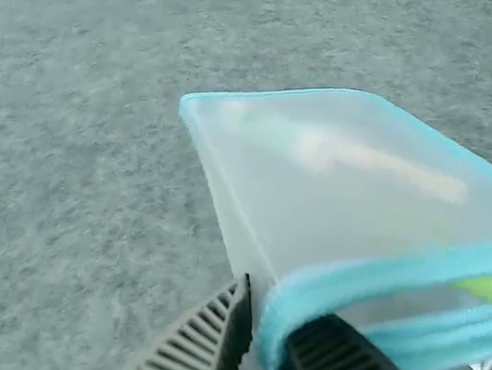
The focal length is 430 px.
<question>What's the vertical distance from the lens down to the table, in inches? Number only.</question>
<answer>7.4</answer>
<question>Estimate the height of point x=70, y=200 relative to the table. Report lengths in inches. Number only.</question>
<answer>0.0</answer>
